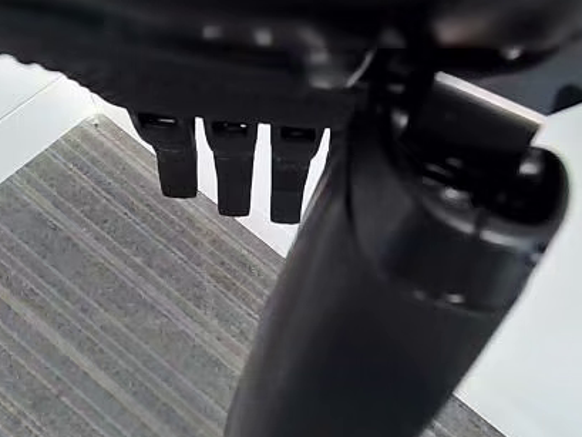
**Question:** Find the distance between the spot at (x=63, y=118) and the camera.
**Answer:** Around 68.0 centimetres.

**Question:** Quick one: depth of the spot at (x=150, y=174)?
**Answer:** Around 67.5 centimetres.

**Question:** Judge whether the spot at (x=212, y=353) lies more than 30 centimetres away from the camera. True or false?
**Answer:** True.

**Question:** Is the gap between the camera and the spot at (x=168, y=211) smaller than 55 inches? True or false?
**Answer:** True.

